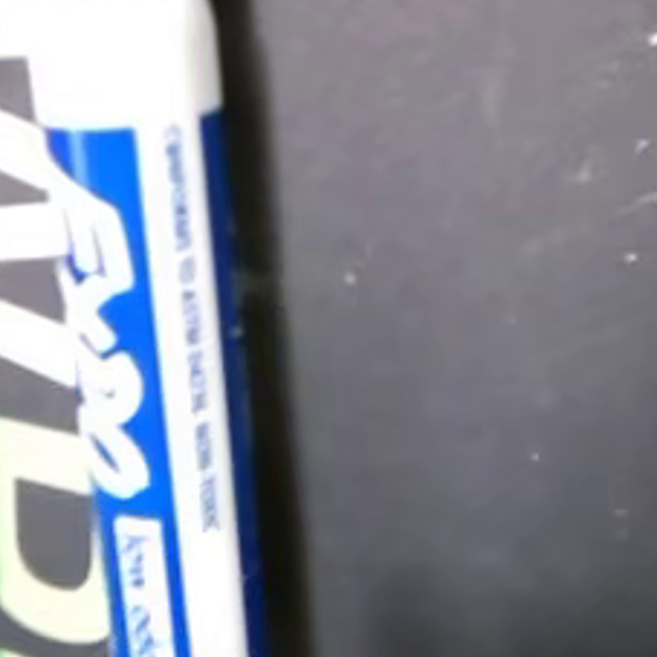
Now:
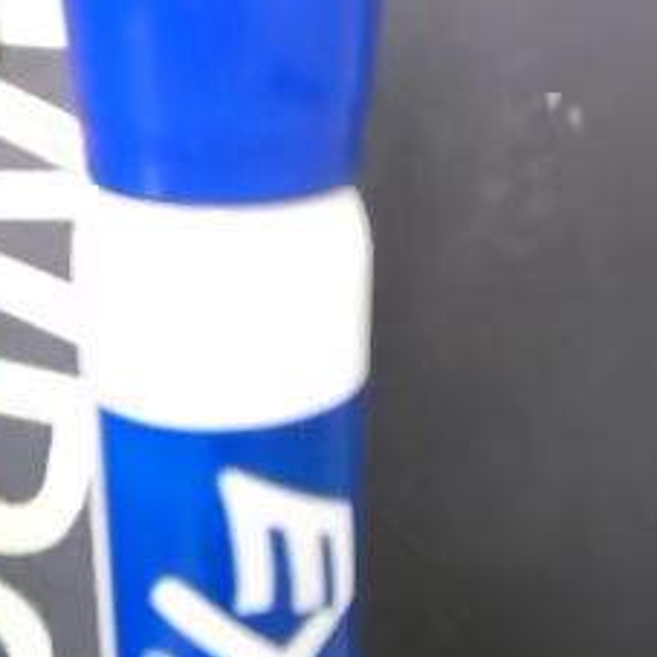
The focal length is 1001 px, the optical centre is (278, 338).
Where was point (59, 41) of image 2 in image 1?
[28, 48]
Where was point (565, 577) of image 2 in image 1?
out of view
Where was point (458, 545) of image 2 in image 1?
out of view
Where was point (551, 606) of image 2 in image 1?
out of view
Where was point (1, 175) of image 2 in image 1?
out of view
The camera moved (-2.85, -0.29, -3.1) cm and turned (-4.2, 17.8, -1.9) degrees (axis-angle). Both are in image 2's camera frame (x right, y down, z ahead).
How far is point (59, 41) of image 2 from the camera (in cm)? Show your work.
Match in image 1: (28, 48)
Lens distortion: small
Without the rotation = (28, 48) rotated by (4.2, -17.8, 1.9) degrees = (-343, -97)
Disparity in x = -343 - 59 = -402 px
Pixels from centre = -343 - 278 = -621 px
Depth = (focal length · move right - pixels from centre · move ahead) / disparity = (1001 · (-2.85) - (-621) · (-3.1)) / (-402) = (-2852.85 - 1925.1) / (-402) = -4777.95 / (-402) = 11.9 cm
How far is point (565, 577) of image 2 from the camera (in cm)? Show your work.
Match in image 1: out of view, so can't triangulate
Depth ≈ 15.3 cm
